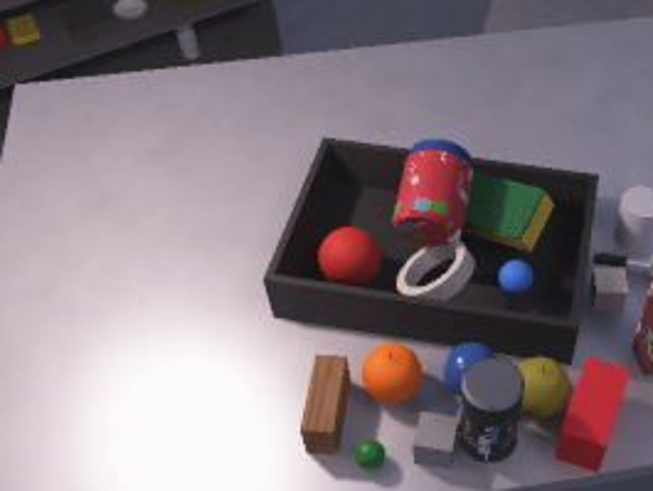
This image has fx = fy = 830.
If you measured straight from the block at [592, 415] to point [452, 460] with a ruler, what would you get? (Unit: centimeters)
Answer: About 16.2 cm.
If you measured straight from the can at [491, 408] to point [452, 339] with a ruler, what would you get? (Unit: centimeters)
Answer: About 19.7 cm.
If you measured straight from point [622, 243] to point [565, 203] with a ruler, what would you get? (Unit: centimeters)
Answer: About 9.6 cm.
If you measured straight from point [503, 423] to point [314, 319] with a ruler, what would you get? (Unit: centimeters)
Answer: About 31.0 cm.
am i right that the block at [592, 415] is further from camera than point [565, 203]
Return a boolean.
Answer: False
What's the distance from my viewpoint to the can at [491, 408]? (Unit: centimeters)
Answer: About 80.5 cm.
